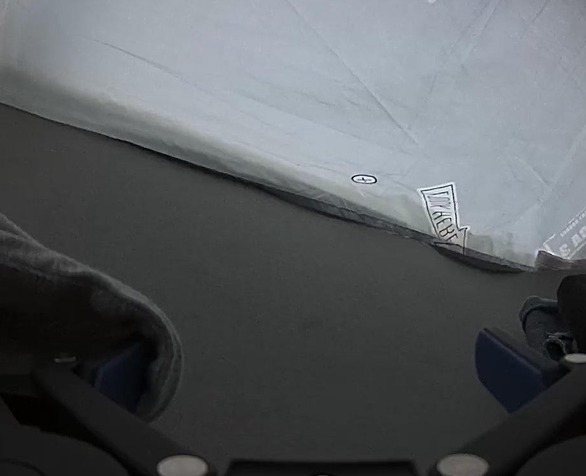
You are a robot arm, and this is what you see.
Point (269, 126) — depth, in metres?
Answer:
0.453
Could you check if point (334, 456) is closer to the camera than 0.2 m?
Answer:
No.
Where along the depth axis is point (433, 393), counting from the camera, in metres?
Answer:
0.361
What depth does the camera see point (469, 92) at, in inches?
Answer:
17.2
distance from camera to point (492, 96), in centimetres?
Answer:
44.3
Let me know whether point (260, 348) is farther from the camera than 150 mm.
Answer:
Yes.
